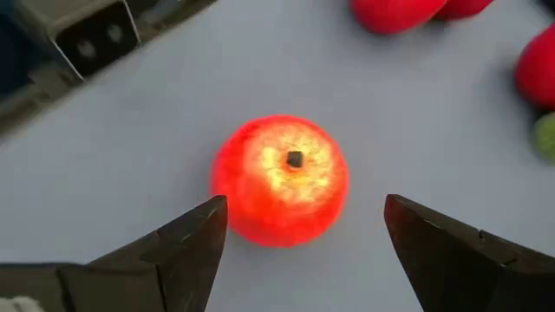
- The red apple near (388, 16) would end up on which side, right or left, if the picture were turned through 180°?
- Left
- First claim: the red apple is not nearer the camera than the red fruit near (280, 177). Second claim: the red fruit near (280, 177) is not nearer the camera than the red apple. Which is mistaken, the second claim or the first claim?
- The second claim
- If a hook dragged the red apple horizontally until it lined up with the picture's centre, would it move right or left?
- Left
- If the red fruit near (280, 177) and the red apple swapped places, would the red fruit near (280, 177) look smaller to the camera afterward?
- Yes
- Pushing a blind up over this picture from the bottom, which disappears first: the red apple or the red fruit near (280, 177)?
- The red fruit
